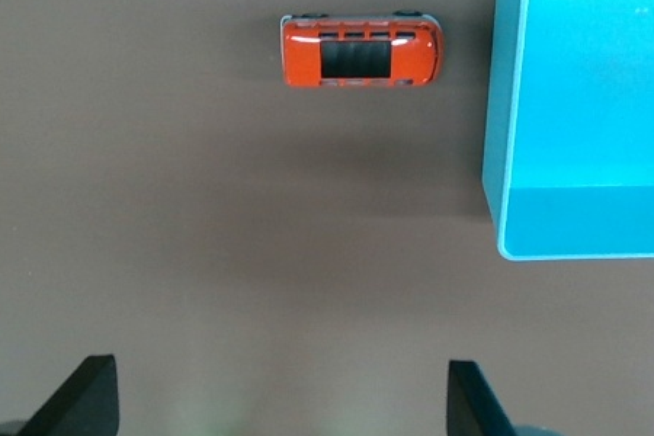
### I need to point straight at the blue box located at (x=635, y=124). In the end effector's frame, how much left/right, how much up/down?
Right: 27.7 centimetres / up: 6.2 centimetres.

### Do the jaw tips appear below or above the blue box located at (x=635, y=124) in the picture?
Below.

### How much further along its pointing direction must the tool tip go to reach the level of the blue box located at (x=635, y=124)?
31.6 centimetres.

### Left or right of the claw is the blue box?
Right.

